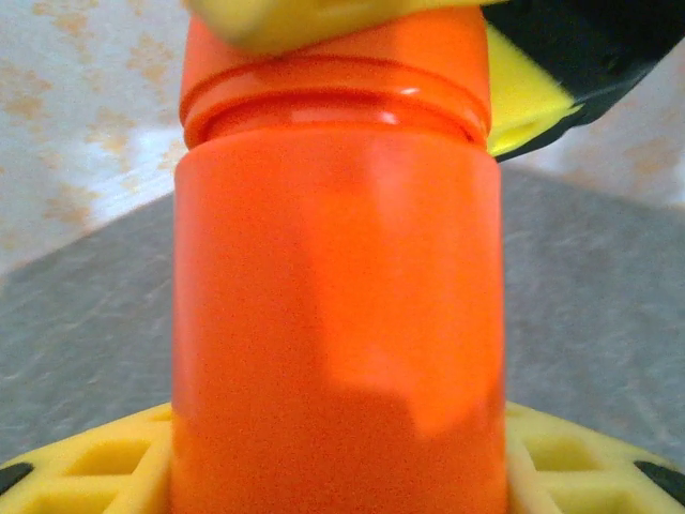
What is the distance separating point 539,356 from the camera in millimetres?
340

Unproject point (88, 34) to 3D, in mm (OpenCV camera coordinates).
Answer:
(-255, -228, 426)

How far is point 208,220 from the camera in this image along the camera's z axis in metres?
0.06

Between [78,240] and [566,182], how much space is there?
0.62 m

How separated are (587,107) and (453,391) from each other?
8.0 centimetres

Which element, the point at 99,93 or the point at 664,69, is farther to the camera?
the point at 664,69

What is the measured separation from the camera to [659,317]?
371mm

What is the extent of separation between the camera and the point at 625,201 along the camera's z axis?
1.727ft

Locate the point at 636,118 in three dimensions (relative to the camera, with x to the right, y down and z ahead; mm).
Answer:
(382, -178, 532)

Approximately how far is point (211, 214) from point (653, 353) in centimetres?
40.4

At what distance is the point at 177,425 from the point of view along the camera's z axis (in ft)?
0.20

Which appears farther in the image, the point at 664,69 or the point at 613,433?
the point at 664,69

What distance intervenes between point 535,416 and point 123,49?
0.53 metres

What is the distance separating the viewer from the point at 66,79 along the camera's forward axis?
0.42 meters

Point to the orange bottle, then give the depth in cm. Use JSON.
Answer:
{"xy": [337, 321], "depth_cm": 5.0}

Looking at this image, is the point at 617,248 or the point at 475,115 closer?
the point at 475,115

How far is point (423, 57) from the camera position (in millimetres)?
53

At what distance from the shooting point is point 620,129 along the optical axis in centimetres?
54.9
